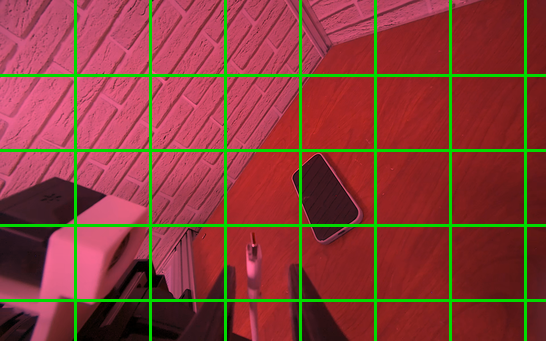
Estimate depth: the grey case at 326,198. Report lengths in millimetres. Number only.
306
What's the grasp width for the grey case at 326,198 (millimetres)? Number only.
74
